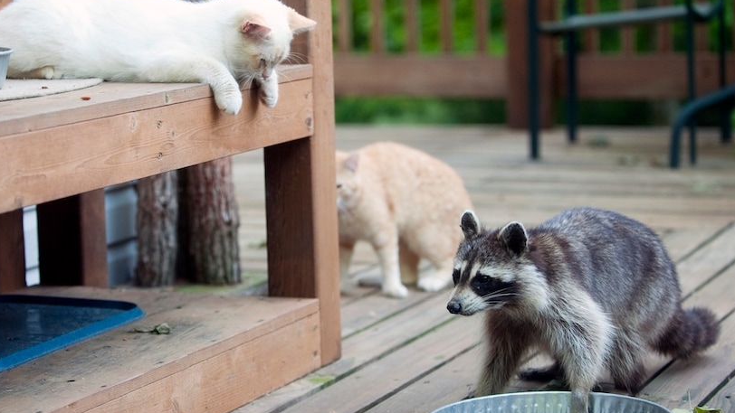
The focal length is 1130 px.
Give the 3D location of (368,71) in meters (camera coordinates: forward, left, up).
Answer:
(8.25, -0.01, 0.98)

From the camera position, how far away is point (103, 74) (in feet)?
9.79

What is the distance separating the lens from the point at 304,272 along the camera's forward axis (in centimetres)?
341

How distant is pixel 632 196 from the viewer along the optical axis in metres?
5.71

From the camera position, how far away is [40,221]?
12.7 ft

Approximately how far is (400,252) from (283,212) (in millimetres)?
1225

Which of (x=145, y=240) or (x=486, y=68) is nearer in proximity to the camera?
(x=145, y=240)

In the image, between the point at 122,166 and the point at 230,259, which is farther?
the point at 230,259

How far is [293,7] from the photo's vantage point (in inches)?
129

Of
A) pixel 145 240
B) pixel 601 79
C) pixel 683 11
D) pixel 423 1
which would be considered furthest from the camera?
pixel 423 1

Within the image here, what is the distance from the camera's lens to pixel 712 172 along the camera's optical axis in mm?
6274

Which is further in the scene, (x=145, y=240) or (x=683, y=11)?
(x=683, y=11)

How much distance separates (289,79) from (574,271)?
959mm

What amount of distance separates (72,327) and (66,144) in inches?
32.8

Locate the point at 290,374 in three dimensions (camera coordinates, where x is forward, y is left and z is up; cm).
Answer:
(329, 22, -49)

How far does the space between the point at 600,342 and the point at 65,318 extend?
1466mm

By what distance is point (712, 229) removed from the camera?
5088 millimetres

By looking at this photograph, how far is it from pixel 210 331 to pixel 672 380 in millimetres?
1308

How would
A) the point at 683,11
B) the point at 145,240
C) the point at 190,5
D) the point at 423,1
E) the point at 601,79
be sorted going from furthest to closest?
the point at 423,1 → the point at 601,79 → the point at 683,11 → the point at 145,240 → the point at 190,5

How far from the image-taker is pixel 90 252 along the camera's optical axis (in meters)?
3.85

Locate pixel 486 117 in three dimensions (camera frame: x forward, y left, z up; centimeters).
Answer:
(1196, -125, 94)

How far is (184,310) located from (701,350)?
1518 millimetres

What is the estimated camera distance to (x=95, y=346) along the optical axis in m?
2.94
